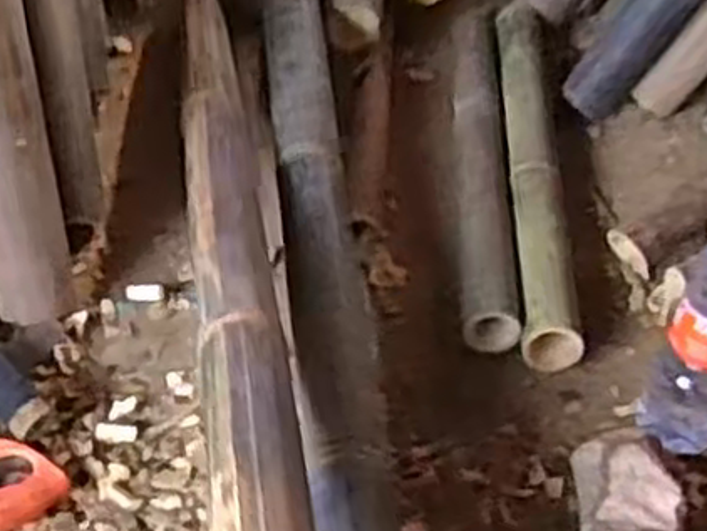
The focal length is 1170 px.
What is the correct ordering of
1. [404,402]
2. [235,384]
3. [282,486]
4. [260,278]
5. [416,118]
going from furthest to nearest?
[416,118] → [404,402] → [260,278] → [235,384] → [282,486]

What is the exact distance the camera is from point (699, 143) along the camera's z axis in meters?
1.385

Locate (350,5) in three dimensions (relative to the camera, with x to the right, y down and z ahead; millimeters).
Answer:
(-5, -308, 1424)

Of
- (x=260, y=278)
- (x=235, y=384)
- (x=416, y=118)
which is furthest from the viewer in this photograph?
(x=416, y=118)

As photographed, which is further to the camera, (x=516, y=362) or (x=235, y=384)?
(x=516, y=362)

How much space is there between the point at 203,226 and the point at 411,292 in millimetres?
252

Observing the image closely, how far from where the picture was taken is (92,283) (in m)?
1.167

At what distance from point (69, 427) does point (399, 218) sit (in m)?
0.441

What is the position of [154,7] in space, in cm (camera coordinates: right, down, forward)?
(-26.7, -34.6, 157.9)

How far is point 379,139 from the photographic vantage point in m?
1.312

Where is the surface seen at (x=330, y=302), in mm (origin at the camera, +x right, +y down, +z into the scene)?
(-20, 32, 1021)

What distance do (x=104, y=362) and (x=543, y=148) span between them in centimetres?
52.1

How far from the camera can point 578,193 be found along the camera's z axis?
129.3 cm

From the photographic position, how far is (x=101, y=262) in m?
1.197

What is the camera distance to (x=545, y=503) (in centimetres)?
96.8

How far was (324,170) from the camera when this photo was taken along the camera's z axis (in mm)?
1142

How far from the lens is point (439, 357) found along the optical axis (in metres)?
1.098

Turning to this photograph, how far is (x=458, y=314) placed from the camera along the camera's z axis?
44.26 inches

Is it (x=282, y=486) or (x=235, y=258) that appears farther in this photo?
(x=235, y=258)

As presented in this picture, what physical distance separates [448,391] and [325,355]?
0.471ft

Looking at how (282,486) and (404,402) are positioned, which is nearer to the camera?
(282,486)

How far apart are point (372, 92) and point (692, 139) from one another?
1.204 feet

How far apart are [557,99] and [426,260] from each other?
1.087ft
